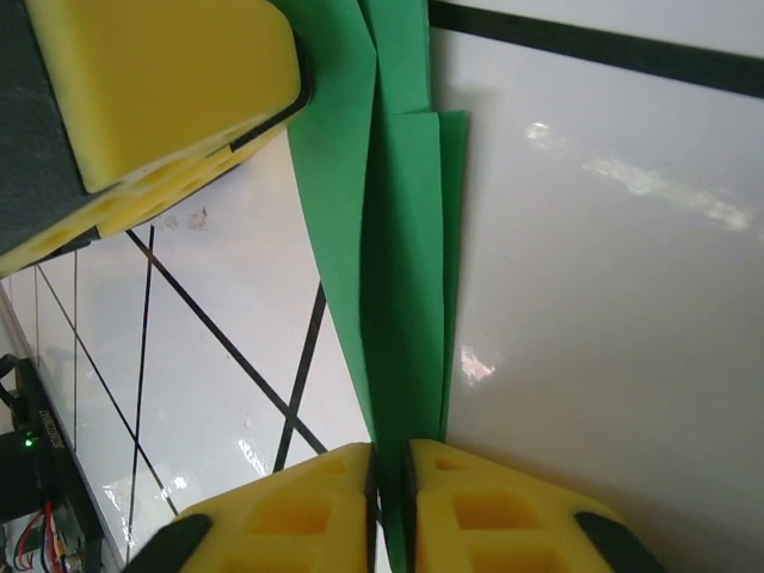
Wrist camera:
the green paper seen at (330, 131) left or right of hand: Left
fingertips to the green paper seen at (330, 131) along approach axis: 3.2 cm
